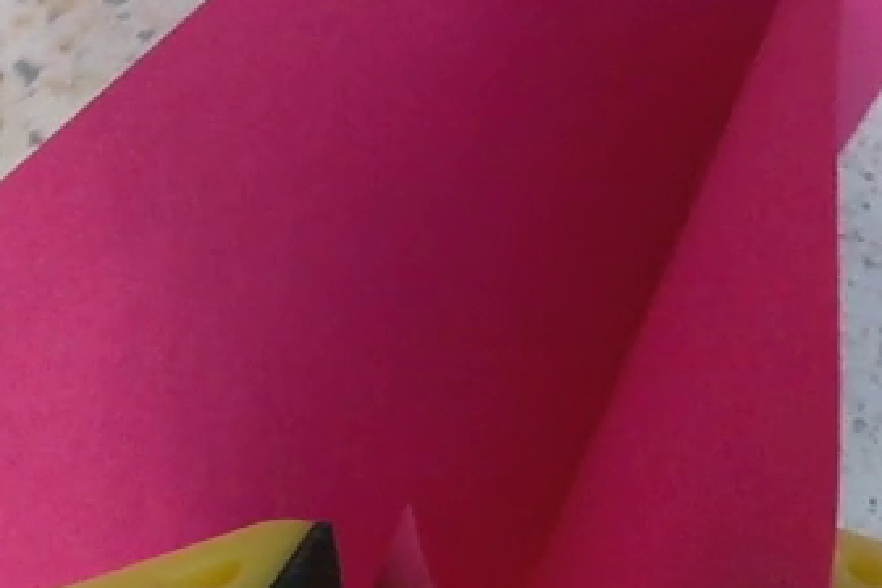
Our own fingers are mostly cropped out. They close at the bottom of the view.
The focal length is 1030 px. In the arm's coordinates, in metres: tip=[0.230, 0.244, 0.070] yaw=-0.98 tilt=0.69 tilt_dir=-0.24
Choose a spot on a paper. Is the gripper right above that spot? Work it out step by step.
Paper: pixel (450, 234)
Spot straight below the gripper: (312, 432)
Offset right in the picture ≈ 0.022 m
Offset up in the picture ≈ 0.027 m
Picture right, in the arm's axes = (cos(yaw), sin(yaw)) = (cos(-0.98), sin(-0.98)) = (0.557, -0.830)
Picture up, in the arm's axes = (-sin(yaw), cos(yaw)) = (0.830, 0.557)
Move = offset right × picture right + offset up × picture up = 0.022 × (0.557, -0.830) + 0.027 × (0.830, 0.557) = (0.035, -0.003) m
New position = tip + move = (0.230, 0.244) + (0.035, -0.003) = (0.265, 0.241) m
Length of the move = √(0.035² + (-0.003)²) = 0.035 m
Lined up (within 0.02 m)? 0.035 ≥ 0.02, so no
